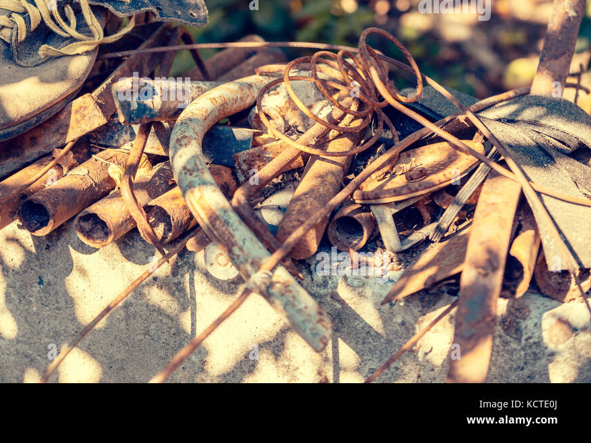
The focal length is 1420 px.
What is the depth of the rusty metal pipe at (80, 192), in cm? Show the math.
Edge pixels: (21, 224), (128, 152)
Real span: about 8.8 cm
Apparent span = sqrt((128 - 21)^2 + (224 - 152)^2) = 129 px
Distance from the camera = focal length * real span / apparent span = 1420 * 8.8 / 129 = 96.9 cm
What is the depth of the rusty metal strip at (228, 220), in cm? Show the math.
Edge pixels: (260, 75), (316, 352)
Real span: about 17.6 cm
Apparent span = sqrt((316 - 260)^2 + (352 - 75)^2) = 283 px
Distance from the camera = focal length * real span / apparent span = 1420 * 17.6 / 283 = 88.3 cm
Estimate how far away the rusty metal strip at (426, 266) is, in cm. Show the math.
Edge pixels: (383, 303), (470, 228)
Real span: about 7.3 cm
Apparent span = sqrt((470 - 383)^2 + (303 - 228)^2) = 115 px
Distance from the camera = focal length * real span / apparent span = 1420 * 7.3 / 115 = 90.1 cm
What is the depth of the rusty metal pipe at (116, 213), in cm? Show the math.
Edge pixels: (79, 238), (172, 175)
Real span: about 7.5 cm
Apparent span = sqrt((172 - 79)^2 + (238 - 175)^2) = 112 px
Distance from the camera = focal length * real span / apparent span = 1420 * 7.5 / 112 = 95.1 cm
